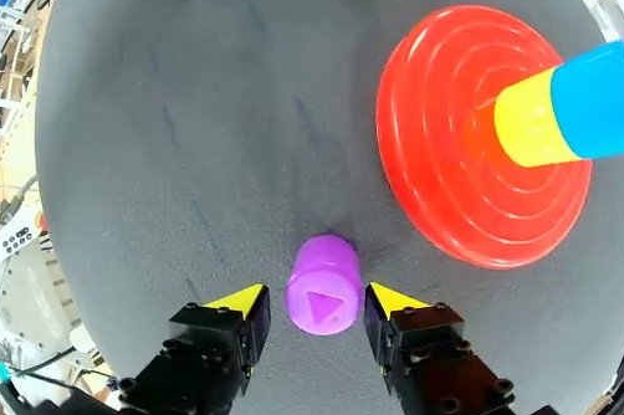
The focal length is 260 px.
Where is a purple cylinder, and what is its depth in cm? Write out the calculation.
Pixel: (322, 292)
Endpoints: (286, 285), (362, 285)
Apparent size = 362 − 286 = 76 px
True size ≈ 3.1 cm
Depth = focal length × true size / apparent size = 260 × 3.1 / 76 = 10.6 cm
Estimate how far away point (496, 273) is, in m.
0.144
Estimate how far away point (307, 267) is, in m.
0.106
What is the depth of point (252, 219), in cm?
15.2
